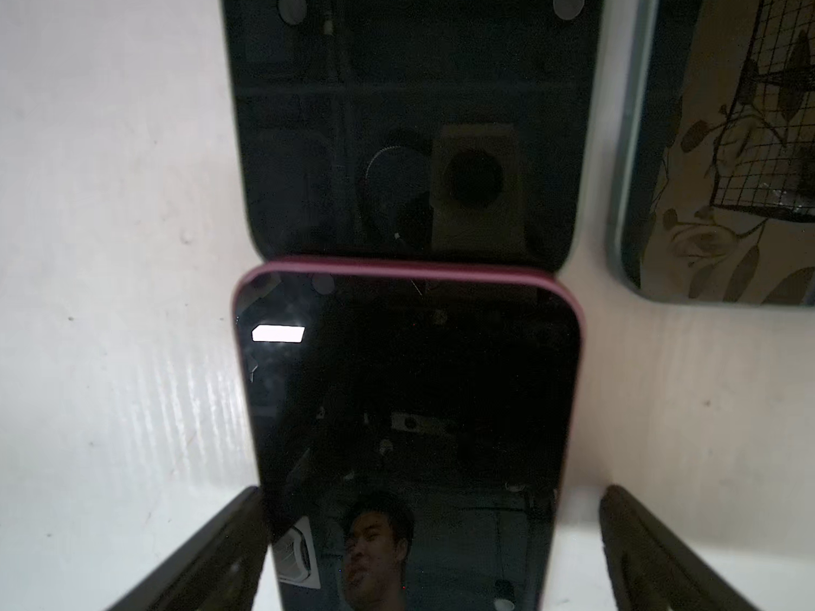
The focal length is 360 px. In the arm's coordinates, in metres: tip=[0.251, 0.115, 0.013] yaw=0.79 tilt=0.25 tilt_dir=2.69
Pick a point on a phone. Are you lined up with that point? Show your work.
Phone: pixel (410, 368)
Going straight down, the gripper lands at: (432, 506)
Gap right in the picture ≈ -0.004 m
Gap up in the picture ≈ 0.038 m
Picture right, in the arm's axes = (cos(yaw), sin(yaw)) = (cos(0.79), sin(0.79)) = (0.704, 0.710)
Picture up, in the arm's axes = (-sin(yaw), cos(yaw)) = (-0.710, 0.704)
Move = gap right × picture right + gap up × picture up = -0.004 × (0.704, 0.710) + 0.038 × (-0.710, 0.704) = (-0.030, 0.024) m
Goal = tip + move = (0.251, 0.115) + (-0.030, 0.024) = (0.221, 0.139) m
Distance to move = √((-0.030)² + 0.024²) = 0.038 m
Lined up (within 0.02 m)? 0.038 ≥ 0.02, so no
